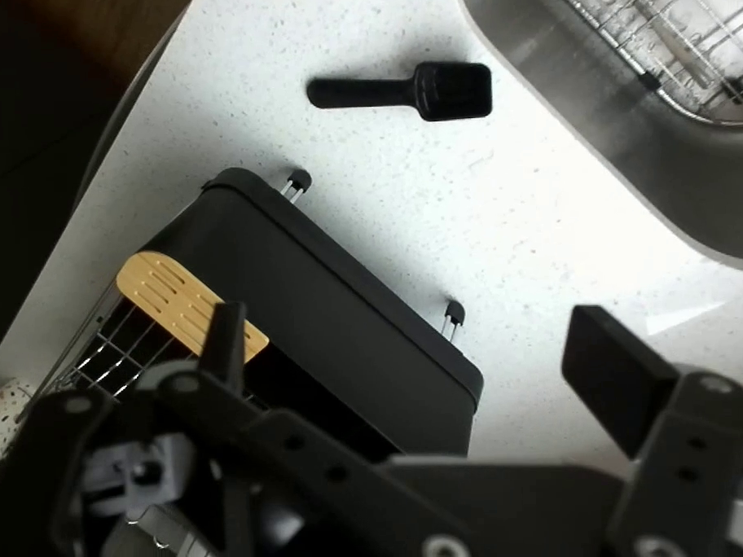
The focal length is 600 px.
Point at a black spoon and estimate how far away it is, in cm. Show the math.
Position in the image: (406, 93)
Endpoints: (305, 91), (491, 91)
Apparent size = 491 - 305 = 186 px
Actual size ~ 15.0 cm
Distance from the camera = focal length * actual size / apparent size = 600 * 15.0 / 186 = 48.4 cm
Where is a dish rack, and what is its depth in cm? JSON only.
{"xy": [336, 313], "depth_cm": 46.3}
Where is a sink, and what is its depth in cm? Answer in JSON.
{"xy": [703, 182], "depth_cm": 56.2}
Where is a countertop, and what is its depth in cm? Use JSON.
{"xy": [550, 207], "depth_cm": 48.2}
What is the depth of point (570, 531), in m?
0.083
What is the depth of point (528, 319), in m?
0.553
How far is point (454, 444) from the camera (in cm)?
45.6
